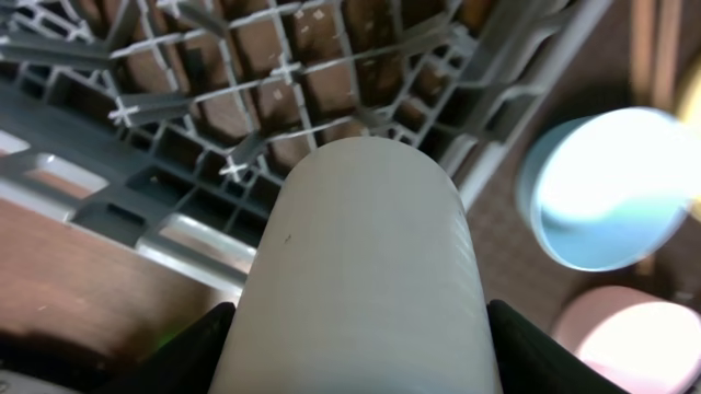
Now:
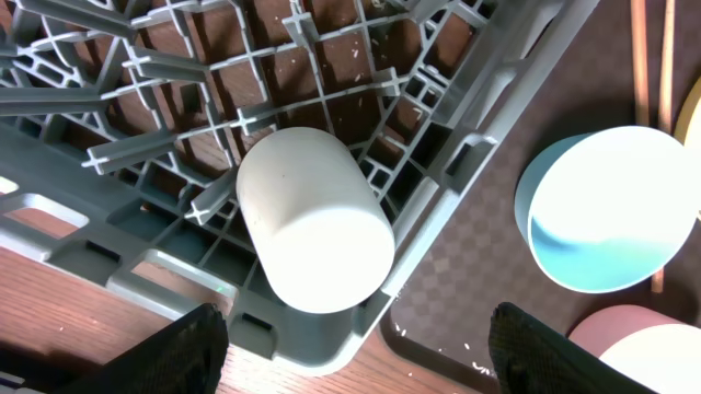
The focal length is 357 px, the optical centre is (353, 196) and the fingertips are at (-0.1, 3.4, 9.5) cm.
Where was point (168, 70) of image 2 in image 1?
[197, 18]
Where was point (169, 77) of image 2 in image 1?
[196, 28]
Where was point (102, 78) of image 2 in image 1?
[113, 33]
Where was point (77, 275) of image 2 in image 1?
[103, 235]
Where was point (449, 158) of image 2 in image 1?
[486, 115]
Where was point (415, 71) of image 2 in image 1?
[442, 32]
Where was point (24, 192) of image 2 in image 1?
[38, 151]
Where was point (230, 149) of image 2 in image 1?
[250, 114]
